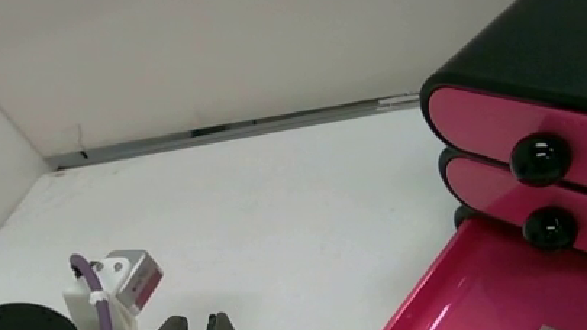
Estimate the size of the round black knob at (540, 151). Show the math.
Actual size ≈ 2.8 cm
Edges: (540, 133), (540, 185)
Size in the image = 185 - 133 = 52 px
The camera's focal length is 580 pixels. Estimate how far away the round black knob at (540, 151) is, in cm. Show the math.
Depth = focal length * actual size / size in the image = 580 * 2.8 / 52 = 31.2 cm
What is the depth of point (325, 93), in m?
0.743
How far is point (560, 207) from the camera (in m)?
0.343
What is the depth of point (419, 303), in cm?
43.2
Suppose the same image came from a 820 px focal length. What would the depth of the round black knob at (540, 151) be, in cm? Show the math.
Depth = focal length * actual size / size in the image = 820 * 2.8 / 52 = 44.2 cm
